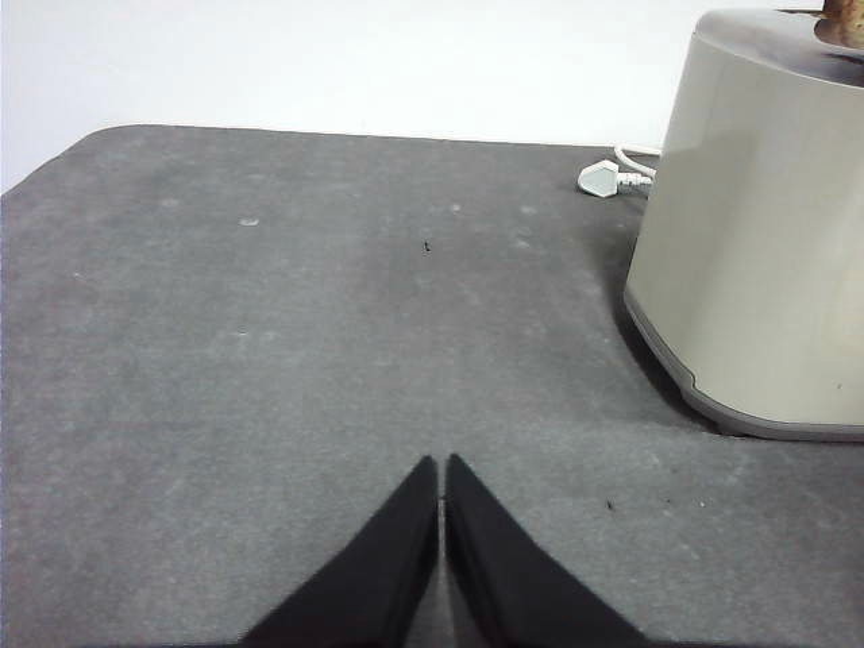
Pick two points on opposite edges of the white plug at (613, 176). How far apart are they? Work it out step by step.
True size ≈ 3.1 cm
Edges: (609, 160), (617, 192)
Apparent size = √((617 − 609)² + (192 − 160)²) = 33 px
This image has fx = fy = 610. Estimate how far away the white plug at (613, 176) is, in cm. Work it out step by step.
Distance = focal length × true size / apparent size = 610 × 3.1 / 33 = 57.3 cm
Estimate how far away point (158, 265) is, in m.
0.42
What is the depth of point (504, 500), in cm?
27.1
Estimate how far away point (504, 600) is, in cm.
7.5
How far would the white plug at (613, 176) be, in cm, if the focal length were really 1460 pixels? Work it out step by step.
Distance = focal length × true size / apparent size = 1460 × 3.1 / 33 = 137.2 cm
